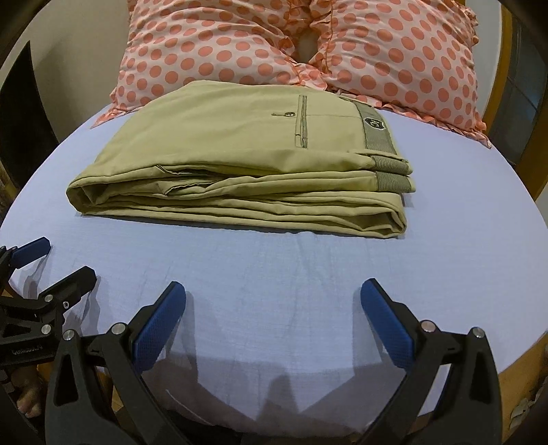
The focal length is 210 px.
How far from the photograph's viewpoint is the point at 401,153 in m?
0.207

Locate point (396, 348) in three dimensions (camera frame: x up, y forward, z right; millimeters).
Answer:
(-51, 64, 50)

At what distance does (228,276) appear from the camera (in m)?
0.122

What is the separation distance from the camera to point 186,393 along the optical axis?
7.7 centimetres

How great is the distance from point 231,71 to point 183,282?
14.43 inches

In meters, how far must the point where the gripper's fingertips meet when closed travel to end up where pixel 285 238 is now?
0.029

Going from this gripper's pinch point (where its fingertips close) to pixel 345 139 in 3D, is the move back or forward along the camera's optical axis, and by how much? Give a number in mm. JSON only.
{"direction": "forward", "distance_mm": 44}

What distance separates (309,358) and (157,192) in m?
0.147

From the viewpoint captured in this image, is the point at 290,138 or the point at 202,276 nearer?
the point at 202,276

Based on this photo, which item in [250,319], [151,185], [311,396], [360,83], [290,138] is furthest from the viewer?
[360,83]

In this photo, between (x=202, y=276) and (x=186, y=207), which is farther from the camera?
(x=186, y=207)

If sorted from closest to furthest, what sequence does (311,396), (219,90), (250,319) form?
(311,396), (250,319), (219,90)

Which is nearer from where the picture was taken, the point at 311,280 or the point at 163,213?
the point at 311,280

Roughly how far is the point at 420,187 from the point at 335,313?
15.3cm

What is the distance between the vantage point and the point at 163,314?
82 mm

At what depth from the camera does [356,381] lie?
0.081 meters

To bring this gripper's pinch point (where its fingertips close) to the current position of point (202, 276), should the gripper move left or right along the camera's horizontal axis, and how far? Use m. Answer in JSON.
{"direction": "left", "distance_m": 0.044}

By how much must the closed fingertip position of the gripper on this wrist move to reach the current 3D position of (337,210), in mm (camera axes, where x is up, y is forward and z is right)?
(45, 5, 41)

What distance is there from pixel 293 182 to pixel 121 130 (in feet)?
0.770

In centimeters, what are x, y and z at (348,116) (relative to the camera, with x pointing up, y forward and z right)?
(11.5, 19.7, 8.0)

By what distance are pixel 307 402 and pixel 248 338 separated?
0.047m

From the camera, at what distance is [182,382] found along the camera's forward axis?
0.081 m

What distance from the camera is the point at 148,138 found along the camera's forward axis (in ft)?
0.595

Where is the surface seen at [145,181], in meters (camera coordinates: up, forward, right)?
(0.032, 0.138, -0.097)

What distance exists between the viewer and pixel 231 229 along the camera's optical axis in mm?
144

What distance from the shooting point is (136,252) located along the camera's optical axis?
0.132 meters

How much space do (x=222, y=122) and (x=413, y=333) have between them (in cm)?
22.6
